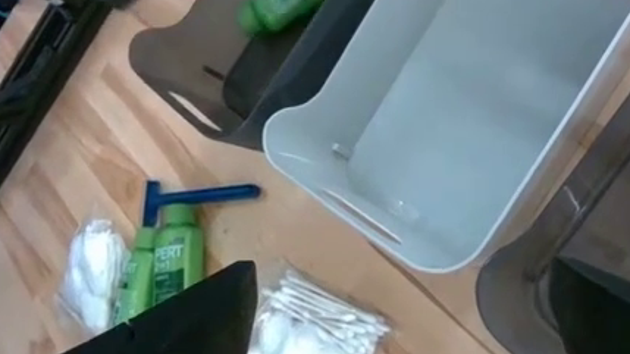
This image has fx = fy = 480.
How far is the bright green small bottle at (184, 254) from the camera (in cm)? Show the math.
Actual size ≈ 3.6 cm
Opposite edges: (154, 254), (203, 254)
Apparent size = 203 - 154 = 49 px
Depth = focal length * actual size / apparent size = 480 * 3.6 / 49 = 35.3 cm
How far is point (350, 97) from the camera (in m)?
0.292
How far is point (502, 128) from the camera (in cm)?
28.4
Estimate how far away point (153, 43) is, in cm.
32.6
